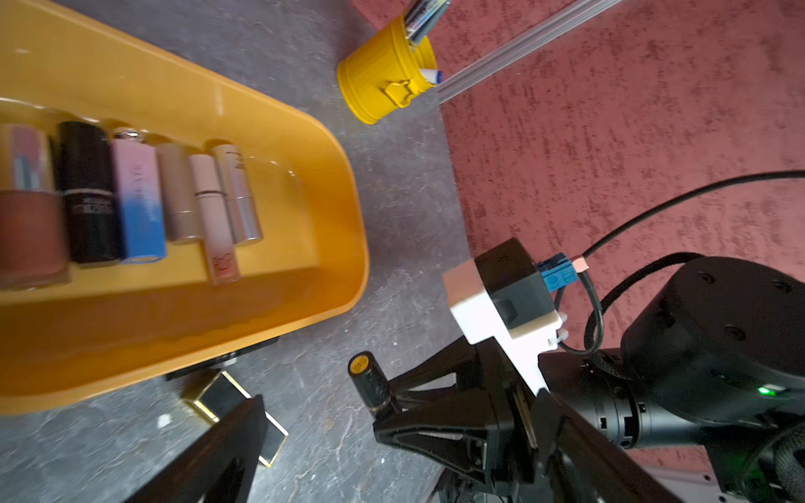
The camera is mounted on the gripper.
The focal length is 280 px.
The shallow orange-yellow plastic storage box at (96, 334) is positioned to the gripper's left.
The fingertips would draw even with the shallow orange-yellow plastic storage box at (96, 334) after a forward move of 2.4 in.
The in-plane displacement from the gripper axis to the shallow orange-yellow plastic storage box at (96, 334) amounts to 6.8 in to the left and 0.9 in down.
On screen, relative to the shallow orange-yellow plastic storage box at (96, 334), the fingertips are lower.
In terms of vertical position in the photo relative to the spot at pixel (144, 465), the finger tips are further up.
